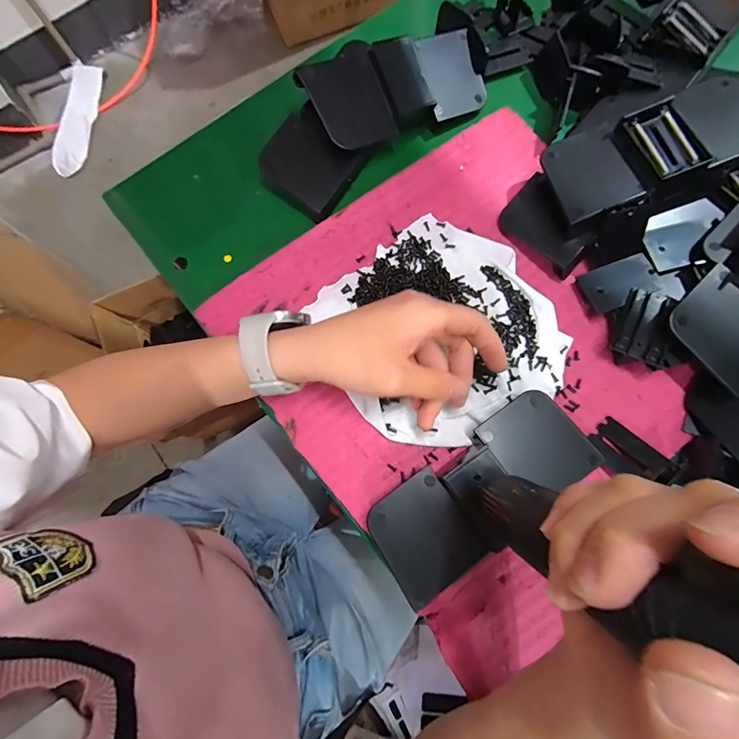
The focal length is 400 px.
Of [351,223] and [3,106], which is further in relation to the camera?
[3,106]

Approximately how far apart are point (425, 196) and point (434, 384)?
182 mm

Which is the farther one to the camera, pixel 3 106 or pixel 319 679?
pixel 3 106

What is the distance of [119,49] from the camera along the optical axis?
134.2 cm

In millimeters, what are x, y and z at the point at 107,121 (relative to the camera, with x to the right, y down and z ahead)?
(-855, -811, 1313)

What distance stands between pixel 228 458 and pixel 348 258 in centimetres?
34.7

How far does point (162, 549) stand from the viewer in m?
0.291

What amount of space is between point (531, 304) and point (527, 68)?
243mm

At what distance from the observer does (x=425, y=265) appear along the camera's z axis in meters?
0.330

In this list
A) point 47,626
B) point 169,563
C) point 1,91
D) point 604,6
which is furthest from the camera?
point 1,91

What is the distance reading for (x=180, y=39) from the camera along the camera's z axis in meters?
1.333

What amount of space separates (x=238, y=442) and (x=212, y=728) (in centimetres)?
38.3

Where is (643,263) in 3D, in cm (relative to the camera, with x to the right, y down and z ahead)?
(21.5, -8.3, 31.5)

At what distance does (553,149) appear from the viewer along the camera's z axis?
12.48 inches

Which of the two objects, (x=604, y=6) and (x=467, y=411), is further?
(x=604, y=6)

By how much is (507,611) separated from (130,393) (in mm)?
306

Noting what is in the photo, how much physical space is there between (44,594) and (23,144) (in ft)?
5.242

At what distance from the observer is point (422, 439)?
301mm

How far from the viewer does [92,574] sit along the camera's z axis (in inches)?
8.97

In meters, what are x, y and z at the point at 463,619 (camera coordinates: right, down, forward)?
(0.064, 0.169, 0.272)

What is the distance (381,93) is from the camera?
1.108 feet

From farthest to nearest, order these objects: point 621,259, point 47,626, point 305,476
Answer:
point 305,476
point 621,259
point 47,626

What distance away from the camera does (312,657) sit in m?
0.399
